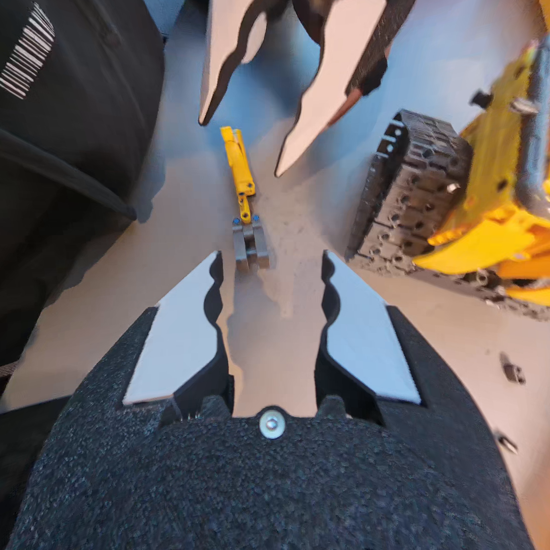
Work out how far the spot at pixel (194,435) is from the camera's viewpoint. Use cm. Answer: 4.9 centimetres
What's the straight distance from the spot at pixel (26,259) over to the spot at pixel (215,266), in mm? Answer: 134 millimetres
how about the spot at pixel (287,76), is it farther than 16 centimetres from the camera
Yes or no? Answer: yes
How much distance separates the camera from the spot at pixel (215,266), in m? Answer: 0.119 metres
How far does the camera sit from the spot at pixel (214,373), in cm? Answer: 6.9 centimetres
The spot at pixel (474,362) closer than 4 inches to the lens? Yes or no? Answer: no
